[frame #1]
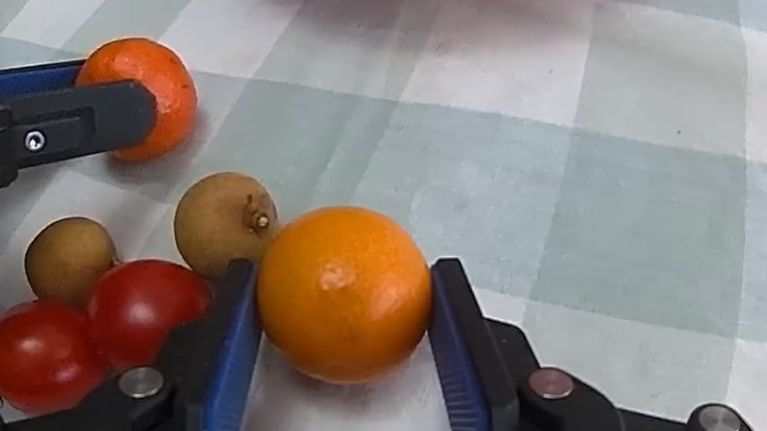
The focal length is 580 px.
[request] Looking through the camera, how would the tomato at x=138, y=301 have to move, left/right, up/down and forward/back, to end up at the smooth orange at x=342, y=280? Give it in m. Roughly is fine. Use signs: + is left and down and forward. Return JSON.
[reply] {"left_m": -0.05, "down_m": -0.01, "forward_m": -0.02}
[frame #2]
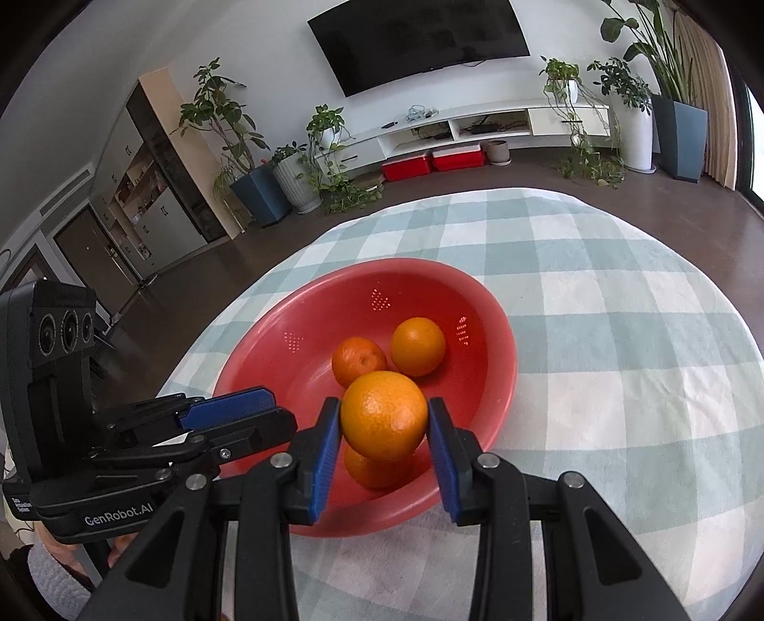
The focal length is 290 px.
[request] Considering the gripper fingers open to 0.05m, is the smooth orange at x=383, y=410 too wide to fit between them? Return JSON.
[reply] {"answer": false}
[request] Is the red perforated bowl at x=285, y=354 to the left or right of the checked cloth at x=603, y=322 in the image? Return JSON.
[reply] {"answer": "left"}
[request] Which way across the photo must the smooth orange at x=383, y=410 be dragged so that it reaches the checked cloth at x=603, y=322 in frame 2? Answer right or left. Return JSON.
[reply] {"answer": "right"}
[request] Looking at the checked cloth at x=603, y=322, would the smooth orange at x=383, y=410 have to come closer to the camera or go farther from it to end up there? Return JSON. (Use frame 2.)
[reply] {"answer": "farther"}
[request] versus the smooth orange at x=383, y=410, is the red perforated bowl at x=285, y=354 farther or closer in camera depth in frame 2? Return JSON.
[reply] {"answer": "farther"}
